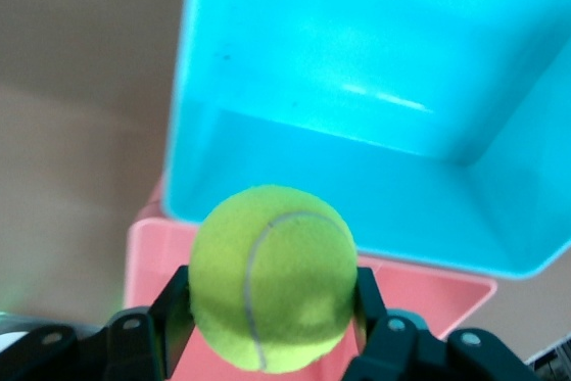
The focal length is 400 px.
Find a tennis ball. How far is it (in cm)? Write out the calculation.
Pixel: (273, 278)
Endpoints: (188, 279), (355, 279)
Apparent span = 355 - 188 = 167 px
True span ≈ 5.9 cm
Depth = focal length * true span / apparent span = 400 * 5.9 / 167 = 14.1 cm
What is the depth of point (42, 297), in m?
0.446
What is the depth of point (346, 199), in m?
0.273
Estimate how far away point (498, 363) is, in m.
0.095
